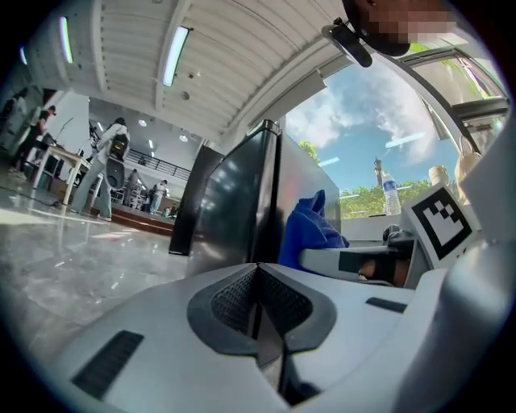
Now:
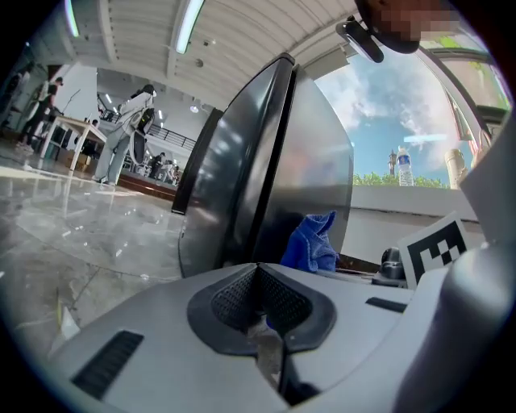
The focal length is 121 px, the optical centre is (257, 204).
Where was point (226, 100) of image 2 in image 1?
[214, 131]
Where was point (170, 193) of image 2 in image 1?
[166, 228]
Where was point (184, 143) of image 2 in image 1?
[175, 172]
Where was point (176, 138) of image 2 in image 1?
[167, 167]
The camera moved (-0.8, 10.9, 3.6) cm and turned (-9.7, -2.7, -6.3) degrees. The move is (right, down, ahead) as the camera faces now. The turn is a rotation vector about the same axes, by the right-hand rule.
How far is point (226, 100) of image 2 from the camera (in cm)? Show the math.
Same point in image 1: (214, 131)
Lens distortion: too large to triangulate
Estimated depth ≈ 269.0 cm
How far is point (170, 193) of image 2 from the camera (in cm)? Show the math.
Same point in image 1: (166, 228)
Lens distortion: too large to triangulate
Estimated depth ≈ 192.3 cm
